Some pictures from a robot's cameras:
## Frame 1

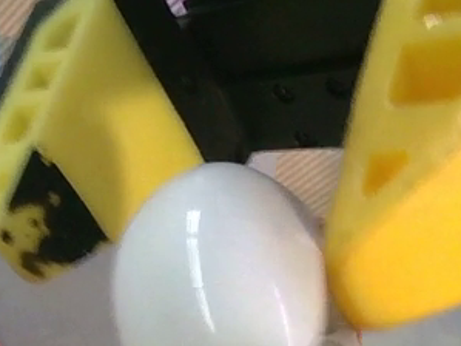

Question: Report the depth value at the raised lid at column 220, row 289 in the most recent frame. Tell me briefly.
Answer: Close to 5.2 centimeters.

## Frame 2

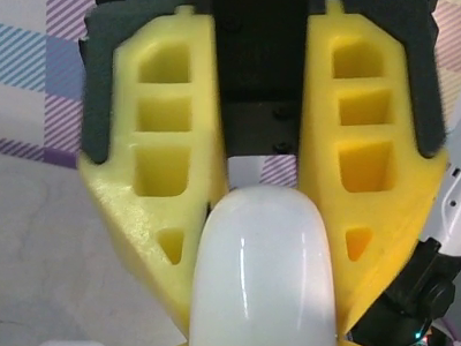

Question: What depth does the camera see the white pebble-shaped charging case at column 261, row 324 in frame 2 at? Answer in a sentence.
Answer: I'd say 5.5 centimeters.

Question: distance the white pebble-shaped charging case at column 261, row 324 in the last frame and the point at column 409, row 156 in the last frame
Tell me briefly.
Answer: ~4.4 centimeters

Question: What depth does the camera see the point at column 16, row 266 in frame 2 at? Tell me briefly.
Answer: 47.8 centimeters, roughly.

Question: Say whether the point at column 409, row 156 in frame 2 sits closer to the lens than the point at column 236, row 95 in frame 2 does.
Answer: Yes

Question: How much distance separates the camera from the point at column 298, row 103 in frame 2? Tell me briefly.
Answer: 13.7 centimeters, roughly.

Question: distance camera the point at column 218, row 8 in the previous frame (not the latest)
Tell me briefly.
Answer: Somewhere near 15.6 centimeters.

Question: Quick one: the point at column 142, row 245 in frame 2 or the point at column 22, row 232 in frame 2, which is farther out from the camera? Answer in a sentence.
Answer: The point at column 22, row 232 in frame 2 sits farther back.

